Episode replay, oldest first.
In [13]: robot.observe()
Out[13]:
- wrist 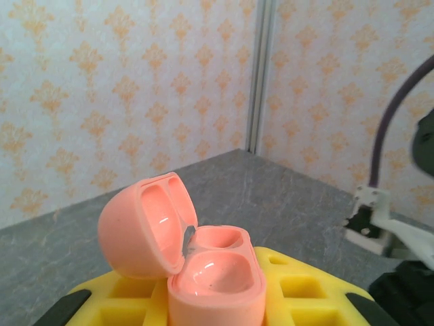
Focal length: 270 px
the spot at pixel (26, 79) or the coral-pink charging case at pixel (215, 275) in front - the coral-pink charging case at pixel (215, 275)
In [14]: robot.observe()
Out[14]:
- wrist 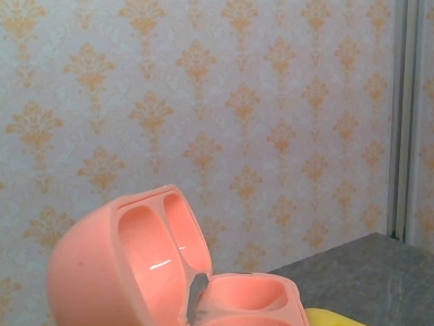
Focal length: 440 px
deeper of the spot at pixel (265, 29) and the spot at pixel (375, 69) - the spot at pixel (375, 69)
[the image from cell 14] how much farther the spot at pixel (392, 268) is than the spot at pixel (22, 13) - 22.5 centimeters
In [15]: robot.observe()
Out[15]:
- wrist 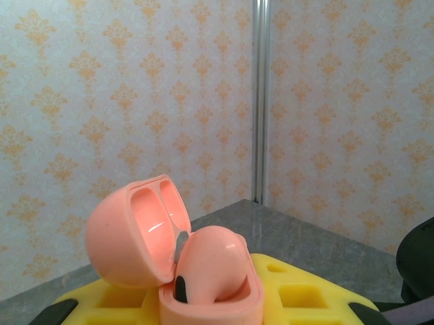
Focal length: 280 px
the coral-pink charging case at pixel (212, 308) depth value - 5.2 centimeters
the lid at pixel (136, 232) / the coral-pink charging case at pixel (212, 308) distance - 2.0 centimeters
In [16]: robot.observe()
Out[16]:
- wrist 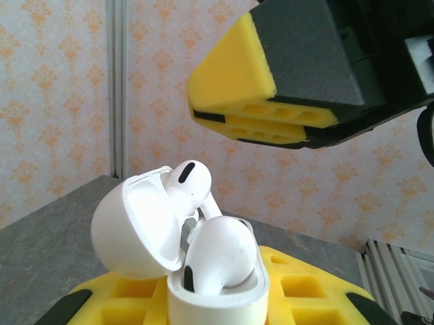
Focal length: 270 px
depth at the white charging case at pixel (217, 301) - 5.0 centimeters
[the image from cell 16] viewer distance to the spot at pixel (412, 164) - 57.4 centimeters
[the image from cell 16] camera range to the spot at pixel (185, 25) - 63.3 centimeters
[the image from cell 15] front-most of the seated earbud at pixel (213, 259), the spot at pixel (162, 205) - the seated earbud at pixel (213, 259)
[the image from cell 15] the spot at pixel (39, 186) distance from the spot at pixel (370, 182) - 71.6 centimeters
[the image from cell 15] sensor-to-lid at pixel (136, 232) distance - 5.4 centimeters
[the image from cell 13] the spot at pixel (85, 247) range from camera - 44.3 centimeters
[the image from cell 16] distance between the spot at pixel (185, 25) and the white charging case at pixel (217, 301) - 68.6 centimeters
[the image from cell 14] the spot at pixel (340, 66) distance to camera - 73.6 centimeters
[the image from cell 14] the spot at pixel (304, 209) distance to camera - 75.3 centimeters
